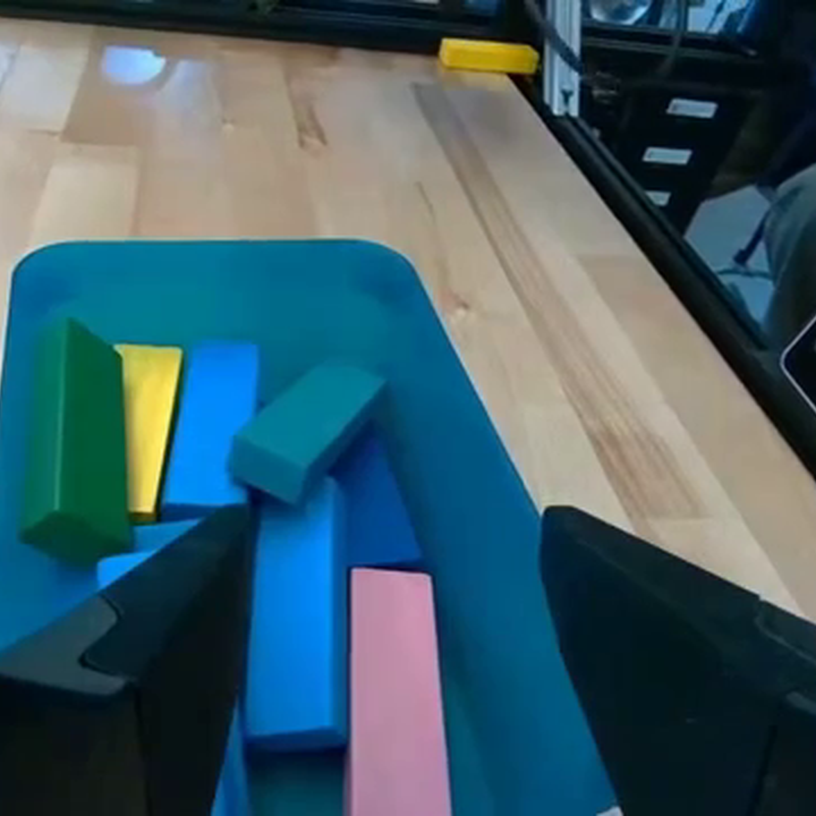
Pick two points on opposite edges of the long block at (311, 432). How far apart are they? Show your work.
Physical span ≈ 2.5 cm
Edge pixels: (274, 402), (339, 454)
Span in the image = √((339 - 274)² + (454 - 402)²) = 83 px
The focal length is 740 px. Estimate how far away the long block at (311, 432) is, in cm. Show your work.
Distance from the camera = focal length · physical span / span in the image = 740 · 2.5 / 83 = 22.3 cm
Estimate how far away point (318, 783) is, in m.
0.186
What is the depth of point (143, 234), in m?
0.362
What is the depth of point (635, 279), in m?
0.389
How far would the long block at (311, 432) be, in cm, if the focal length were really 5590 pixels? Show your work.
Distance from the camera = focal length · physical span / span in the image = 5590 · 2.5 / 83 = 168.4 cm
